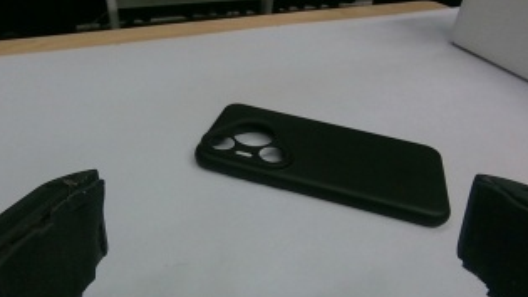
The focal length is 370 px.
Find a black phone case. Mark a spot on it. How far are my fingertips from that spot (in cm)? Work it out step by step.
Where the fingertips would meet: at (279, 197), depth: about 11.4 cm
Black phone case: at (364, 170), depth: about 23.9 cm
Forward = object depth - fingertip depth = 23.9 - 11.4 = 12.5 cm
Right of the fingertips: about 6.7 cm
Down from the fingertips: about -0.9 cm
Straight-line distance = sqrt(forward^2 + right^2 + down^2) = sqrt(12.5^2 + 6.7^2 + (-0.9)^2) = 14.2 cm
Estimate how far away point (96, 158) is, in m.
0.245
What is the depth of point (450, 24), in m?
0.518
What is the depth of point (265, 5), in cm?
182.0
